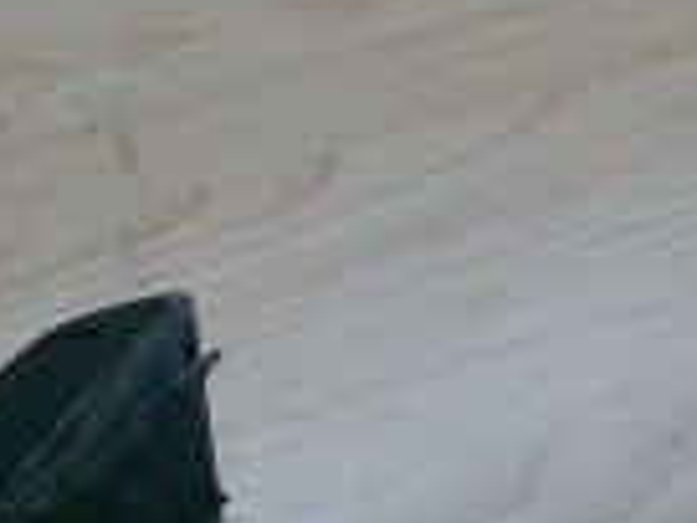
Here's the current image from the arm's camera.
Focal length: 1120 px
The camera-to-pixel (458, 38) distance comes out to 12.7 inches.
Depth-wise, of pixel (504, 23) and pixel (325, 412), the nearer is pixel (325, 412).
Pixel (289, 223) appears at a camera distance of 11.2 inches.
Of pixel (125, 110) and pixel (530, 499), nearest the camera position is pixel (530, 499).
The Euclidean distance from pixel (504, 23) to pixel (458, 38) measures 0.6 inches.
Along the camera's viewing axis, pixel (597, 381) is 9.9 inches out.
